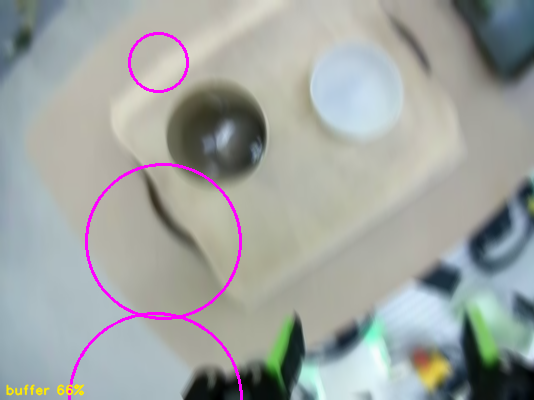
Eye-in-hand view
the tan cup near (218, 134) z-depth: 38 centimetres
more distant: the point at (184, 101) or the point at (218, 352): The point at (218, 352)
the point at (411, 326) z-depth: 62 centimetres
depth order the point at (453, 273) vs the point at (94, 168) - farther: The point at (453, 273)
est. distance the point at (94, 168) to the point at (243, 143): 22 centimetres
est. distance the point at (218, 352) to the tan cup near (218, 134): 34 centimetres
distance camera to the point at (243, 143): 39 centimetres
